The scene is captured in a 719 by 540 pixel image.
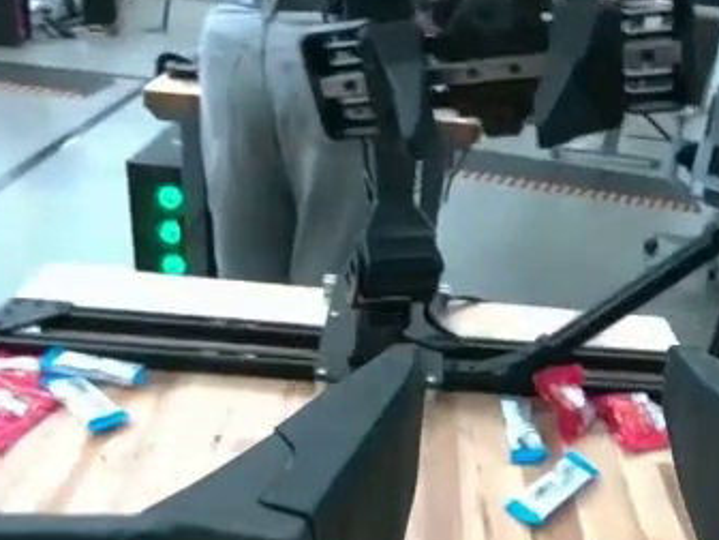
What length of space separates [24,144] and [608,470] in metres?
3.79

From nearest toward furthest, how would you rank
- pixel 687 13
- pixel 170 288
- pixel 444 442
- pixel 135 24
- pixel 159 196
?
pixel 687 13 < pixel 444 442 < pixel 170 288 < pixel 159 196 < pixel 135 24

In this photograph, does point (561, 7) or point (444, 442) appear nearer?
point (561, 7)

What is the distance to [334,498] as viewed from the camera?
65 millimetres

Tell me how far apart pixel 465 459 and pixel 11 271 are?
2463 millimetres

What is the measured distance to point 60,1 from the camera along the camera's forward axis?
5.43 meters

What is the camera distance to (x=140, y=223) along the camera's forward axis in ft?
7.76

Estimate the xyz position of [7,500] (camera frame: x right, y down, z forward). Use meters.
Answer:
(-0.259, 0.173, 0.577)

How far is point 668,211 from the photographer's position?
3.38 metres

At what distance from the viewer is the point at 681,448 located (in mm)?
91

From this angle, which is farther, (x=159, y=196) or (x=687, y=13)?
(x=159, y=196)

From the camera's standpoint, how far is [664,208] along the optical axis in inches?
134.17

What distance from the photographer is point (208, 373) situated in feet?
2.38

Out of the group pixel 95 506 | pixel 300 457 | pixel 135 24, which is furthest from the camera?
pixel 135 24

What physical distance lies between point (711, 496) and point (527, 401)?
62.8cm

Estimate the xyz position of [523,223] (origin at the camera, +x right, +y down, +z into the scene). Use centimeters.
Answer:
(76.2, -21.4, 315.3)

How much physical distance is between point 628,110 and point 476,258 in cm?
253.0

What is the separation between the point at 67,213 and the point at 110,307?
2549mm

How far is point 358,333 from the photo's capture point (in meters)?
0.71

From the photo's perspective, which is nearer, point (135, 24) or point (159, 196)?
point (159, 196)

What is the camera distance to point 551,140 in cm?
27.3

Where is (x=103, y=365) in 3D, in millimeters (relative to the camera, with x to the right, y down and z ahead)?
(-236, 90, 708)

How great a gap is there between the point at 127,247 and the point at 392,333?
2.40 m
